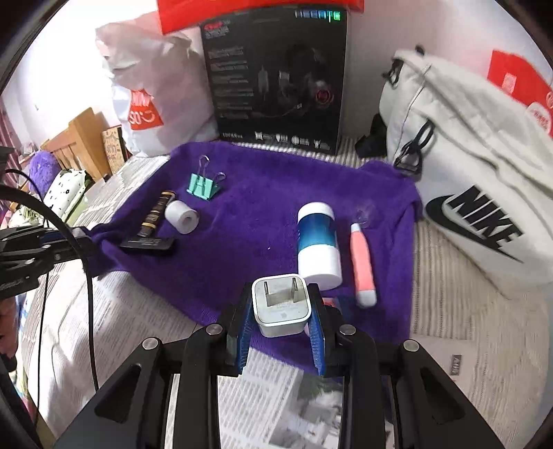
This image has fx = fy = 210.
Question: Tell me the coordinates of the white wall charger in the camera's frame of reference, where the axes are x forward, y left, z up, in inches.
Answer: 3.9, 0.0, -1.2

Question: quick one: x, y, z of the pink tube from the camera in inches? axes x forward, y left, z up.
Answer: 6.5, -2.8, -2.0

